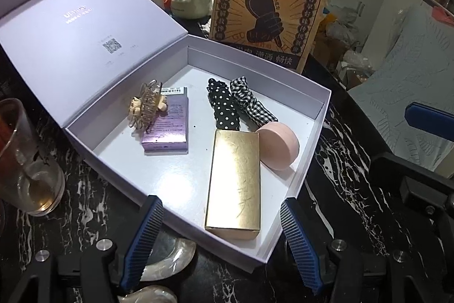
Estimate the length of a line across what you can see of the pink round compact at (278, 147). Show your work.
Real size ≈ 5.2 cm
Edges: (275, 121), (282, 171)
Size in pixels = √((282 − 275)² + (171 − 121)²) = 50 px
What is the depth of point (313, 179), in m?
0.246
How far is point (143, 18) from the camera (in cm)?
27.6
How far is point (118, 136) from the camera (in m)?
0.256
